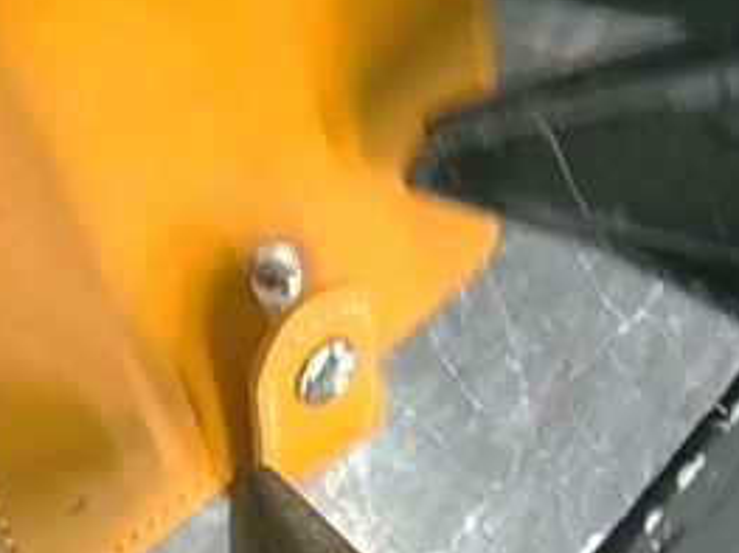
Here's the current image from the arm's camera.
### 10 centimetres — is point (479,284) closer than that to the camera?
No.

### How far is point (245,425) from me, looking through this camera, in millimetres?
Maybe 160 millimetres.

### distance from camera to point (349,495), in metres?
Estimated at 0.206 metres.

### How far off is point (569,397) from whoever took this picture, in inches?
The depth is 9.9 inches.

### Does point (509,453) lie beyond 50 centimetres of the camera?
No.

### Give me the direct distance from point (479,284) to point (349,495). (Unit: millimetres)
Around 45 millimetres, point to point.

